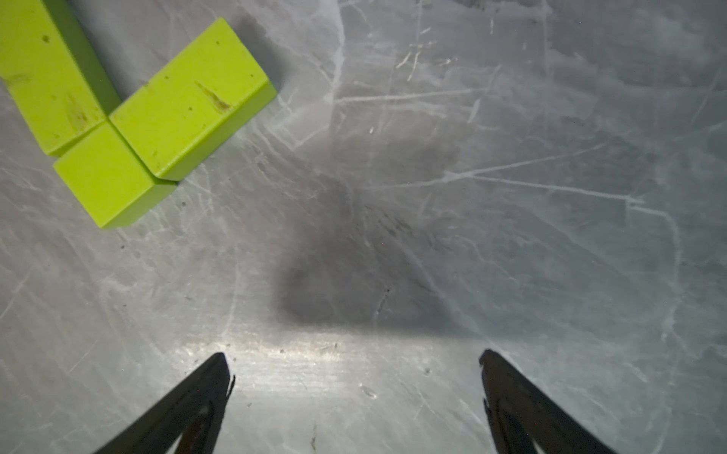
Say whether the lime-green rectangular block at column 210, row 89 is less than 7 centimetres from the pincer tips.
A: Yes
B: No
B
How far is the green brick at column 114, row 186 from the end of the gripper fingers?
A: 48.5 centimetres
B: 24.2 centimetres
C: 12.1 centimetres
C
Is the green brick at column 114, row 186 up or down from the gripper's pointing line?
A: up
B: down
A
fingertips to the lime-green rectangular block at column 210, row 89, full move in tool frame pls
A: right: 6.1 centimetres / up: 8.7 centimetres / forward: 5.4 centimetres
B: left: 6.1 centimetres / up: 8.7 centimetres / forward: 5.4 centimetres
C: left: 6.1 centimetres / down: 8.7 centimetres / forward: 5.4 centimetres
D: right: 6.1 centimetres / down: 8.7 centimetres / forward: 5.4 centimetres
B
